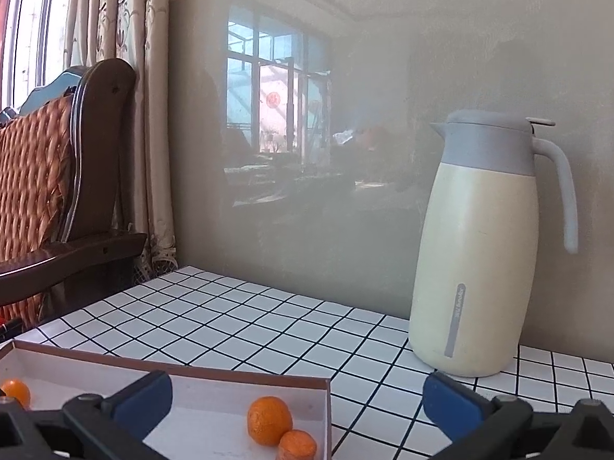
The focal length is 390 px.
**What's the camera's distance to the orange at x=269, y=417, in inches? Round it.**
11 inches

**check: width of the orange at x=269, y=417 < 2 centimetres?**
no

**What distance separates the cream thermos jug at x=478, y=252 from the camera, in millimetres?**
342 millimetres

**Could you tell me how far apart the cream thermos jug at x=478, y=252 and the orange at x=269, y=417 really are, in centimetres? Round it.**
24 centimetres

